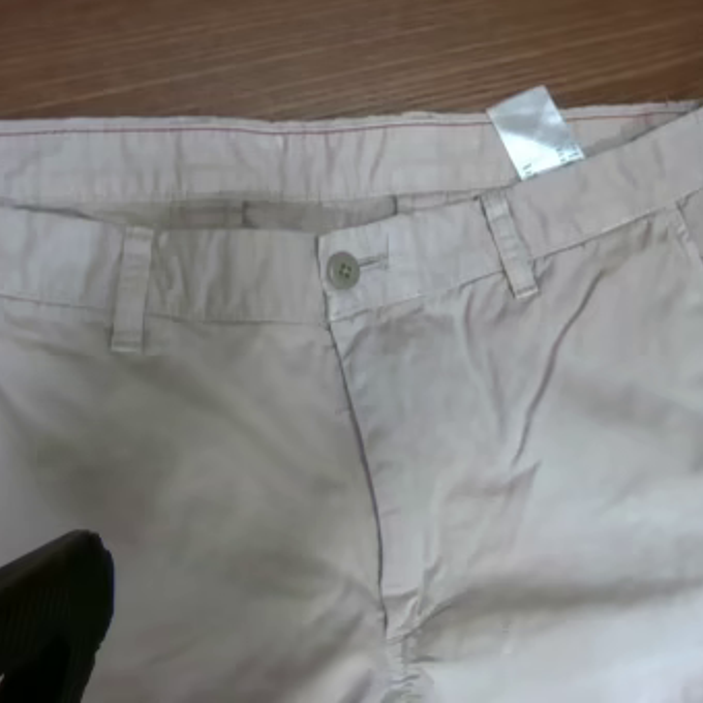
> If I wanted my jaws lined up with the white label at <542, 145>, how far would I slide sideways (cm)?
Right: 5 centimetres
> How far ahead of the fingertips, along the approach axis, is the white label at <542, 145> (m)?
Roughly 0.28 metres
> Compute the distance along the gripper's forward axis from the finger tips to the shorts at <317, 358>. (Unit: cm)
Roughly 21 centimetres
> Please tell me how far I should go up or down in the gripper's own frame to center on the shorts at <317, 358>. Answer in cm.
Down: 8 centimetres
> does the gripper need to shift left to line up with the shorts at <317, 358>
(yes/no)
Yes
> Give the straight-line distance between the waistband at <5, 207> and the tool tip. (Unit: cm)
Roughly 28 centimetres
